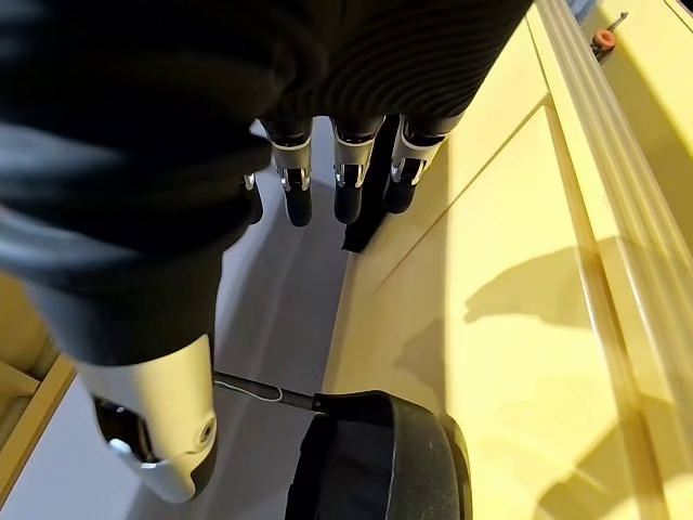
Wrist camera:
Query: What is the direct line distance between point (304, 172) and point (676, 472)?
A. 16.9 centimetres
B. 8.8 centimetres
C. 62.5 centimetres
D. 32.5 centimetres
Result: A.
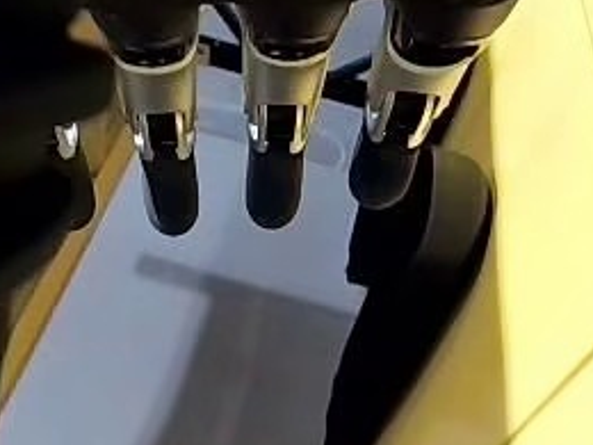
Query: What is the direct line distance between point (569, 236) and point (491, 197)?
A. 142.3 centimetres
B. 29.5 centimetres
C. 13.4 centimetres
D. 64.8 centimetres
Result: C.
